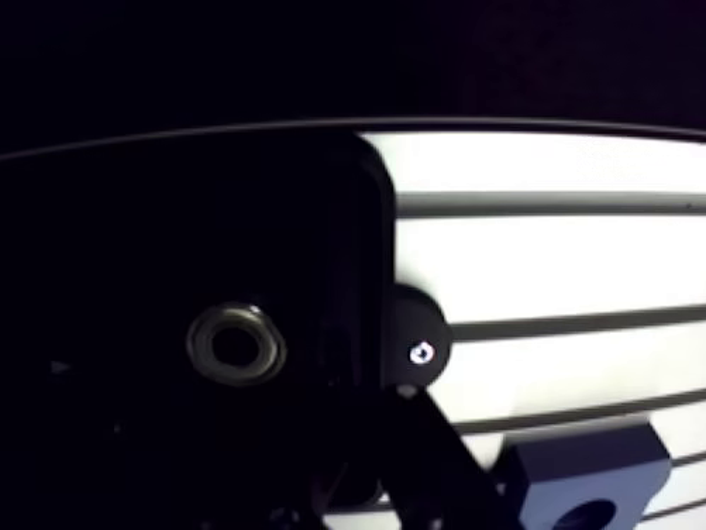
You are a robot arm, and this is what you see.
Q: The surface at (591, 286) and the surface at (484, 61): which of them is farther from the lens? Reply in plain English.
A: The more distant is the surface at (591, 286).
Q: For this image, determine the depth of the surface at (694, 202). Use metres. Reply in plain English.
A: 0.178 m, roughly.
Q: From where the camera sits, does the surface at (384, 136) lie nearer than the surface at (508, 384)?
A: yes
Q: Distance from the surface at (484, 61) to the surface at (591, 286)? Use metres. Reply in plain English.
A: They're about 0.093 m apart.
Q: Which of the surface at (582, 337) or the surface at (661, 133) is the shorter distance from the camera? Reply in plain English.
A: The surface at (661, 133), it seems.
